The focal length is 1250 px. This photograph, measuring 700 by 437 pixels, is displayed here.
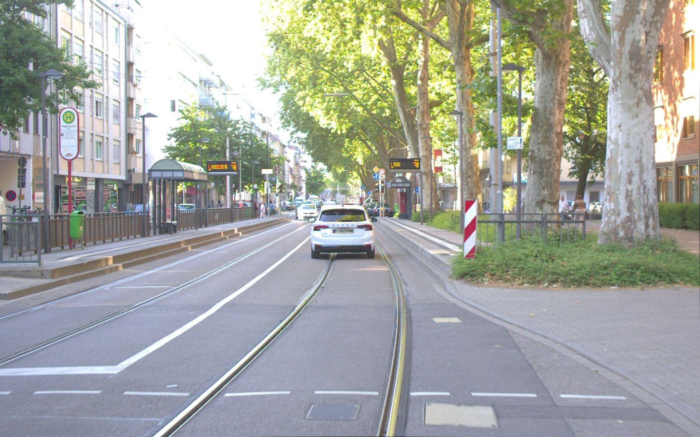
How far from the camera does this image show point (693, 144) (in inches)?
2343

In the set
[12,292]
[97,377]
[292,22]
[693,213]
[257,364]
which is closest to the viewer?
[97,377]

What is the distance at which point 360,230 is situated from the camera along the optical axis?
32.5 meters

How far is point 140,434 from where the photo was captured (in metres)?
8.25

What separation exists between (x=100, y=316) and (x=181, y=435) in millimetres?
8672

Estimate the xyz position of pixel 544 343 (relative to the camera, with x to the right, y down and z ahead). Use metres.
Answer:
(2.16, 1.41, 13.70)

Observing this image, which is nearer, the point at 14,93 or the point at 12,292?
the point at 12,292

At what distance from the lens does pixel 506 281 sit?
20.6 meters

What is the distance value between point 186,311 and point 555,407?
8.91 meters

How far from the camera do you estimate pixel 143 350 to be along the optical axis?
41.9 ft

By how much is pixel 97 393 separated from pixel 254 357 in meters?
2.77

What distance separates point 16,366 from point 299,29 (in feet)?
199

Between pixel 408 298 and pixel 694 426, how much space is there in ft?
36.6

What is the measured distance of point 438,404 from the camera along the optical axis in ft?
31.0

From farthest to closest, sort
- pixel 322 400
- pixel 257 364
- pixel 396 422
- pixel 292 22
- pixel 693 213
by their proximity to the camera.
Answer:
1. pixel 292 22
2. pixel 693 213
3. pixel 257 364
4. pixel 322 400
5. pixel 396 422

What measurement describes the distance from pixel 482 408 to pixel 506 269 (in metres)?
11.6

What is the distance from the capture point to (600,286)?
19.7m

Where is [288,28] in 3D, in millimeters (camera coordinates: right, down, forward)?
(-3314, -10417, 70335)

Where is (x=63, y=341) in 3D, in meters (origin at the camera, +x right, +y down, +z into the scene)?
(-3.18, 1.41, 13.99)

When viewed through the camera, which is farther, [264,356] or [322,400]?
[264,356]

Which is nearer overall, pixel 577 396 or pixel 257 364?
pixel 577 396

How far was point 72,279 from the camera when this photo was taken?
22289 mm

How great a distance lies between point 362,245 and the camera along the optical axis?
32348 millimetres
